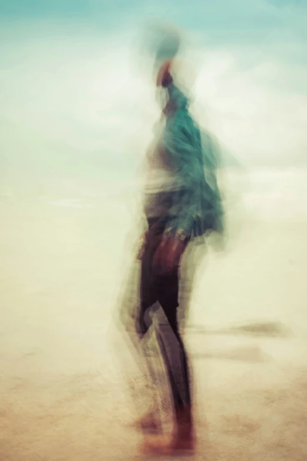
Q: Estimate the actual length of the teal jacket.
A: about 0.64 meters
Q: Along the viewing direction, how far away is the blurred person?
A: about 2.31 meters
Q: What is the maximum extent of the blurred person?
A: about 1.69 meters
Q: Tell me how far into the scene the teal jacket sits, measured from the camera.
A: about 2.34 meters
